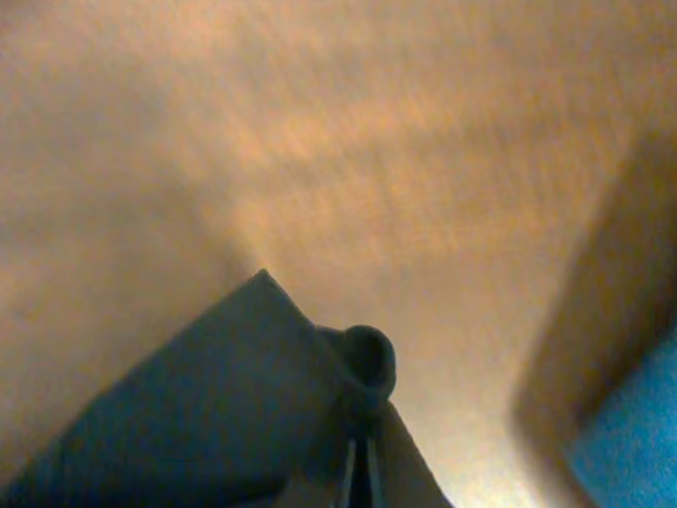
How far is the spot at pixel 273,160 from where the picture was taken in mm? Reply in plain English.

The spot at pixel 273,160 has a depth from the camera of 198 mm.

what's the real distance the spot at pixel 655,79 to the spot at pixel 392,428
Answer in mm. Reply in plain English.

The spot at pixel 392,428 lies at a distance from the spot at pixel 655,79 of about 235 mm.

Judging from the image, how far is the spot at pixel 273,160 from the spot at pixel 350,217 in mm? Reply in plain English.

A string stretched from the spot at pixel 273,160 to the spot at pixel 350,217 would measure 39 mm.

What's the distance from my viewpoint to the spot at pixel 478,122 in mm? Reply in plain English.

Along the camera's viewing axis, the spot at pixel 478,122 is 211 mm out.

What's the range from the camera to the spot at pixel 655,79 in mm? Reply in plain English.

In this image, the depth of the spot at pixel 655,79 is roughly 226 mm.

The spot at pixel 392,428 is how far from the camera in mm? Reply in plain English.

The spot at pixel 392,428 appears at a camera distance of 78 mm.

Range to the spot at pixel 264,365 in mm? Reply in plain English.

The range from the camera to the spot at pixel 264,365 is 181 mm.

